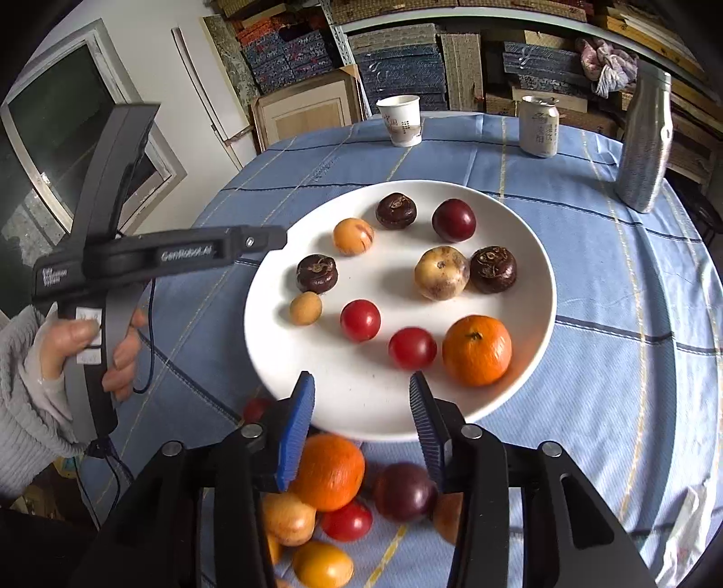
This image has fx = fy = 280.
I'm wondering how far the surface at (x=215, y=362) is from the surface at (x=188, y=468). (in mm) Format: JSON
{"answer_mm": 221}

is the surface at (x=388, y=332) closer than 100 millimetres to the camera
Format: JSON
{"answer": false}

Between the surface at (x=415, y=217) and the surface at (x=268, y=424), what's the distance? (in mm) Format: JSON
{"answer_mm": 244}

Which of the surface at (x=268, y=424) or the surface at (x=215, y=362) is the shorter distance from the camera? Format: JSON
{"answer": "surface at (x=268, y=424)"}

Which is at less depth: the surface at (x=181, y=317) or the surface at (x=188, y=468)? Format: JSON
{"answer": "surface at (x=188, y=468)"}

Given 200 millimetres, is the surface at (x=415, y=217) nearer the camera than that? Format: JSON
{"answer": false}

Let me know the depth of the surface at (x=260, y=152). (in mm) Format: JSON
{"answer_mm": 1402}

